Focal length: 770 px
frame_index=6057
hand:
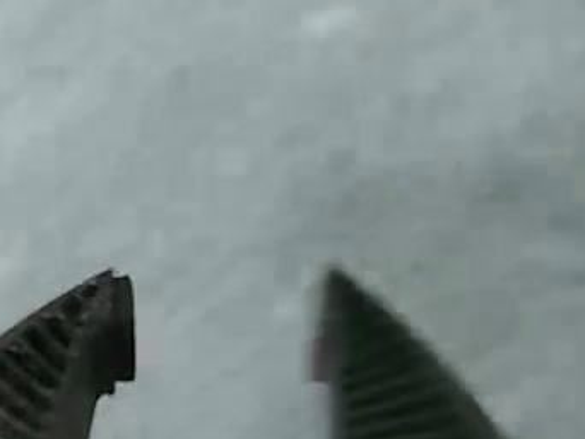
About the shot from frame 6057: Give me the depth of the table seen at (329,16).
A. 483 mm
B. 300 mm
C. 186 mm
C.
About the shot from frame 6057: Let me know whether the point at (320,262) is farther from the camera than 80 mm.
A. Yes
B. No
A.
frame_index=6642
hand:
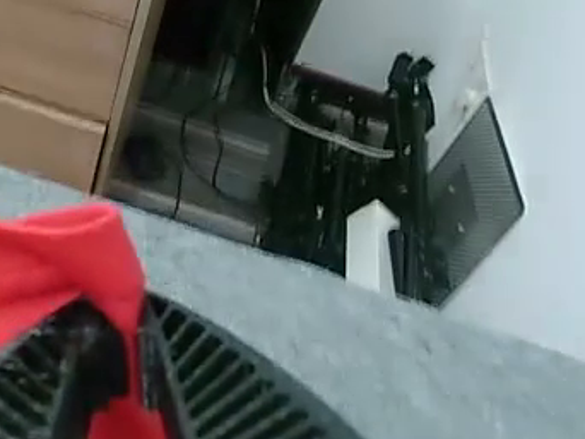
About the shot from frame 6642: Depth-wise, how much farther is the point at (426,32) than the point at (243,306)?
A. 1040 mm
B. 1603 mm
A.
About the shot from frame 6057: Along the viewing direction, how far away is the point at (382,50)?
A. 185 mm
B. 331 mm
A.
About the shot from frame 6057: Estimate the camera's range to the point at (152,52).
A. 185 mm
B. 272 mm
A.
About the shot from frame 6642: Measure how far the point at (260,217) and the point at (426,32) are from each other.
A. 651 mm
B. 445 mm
B.
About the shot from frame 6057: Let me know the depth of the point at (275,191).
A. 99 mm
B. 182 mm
B.
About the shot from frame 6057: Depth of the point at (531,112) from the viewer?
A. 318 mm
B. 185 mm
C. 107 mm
B.
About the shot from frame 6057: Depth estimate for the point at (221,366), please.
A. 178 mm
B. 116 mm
A.
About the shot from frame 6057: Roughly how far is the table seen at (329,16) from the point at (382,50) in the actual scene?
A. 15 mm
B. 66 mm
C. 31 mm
A.
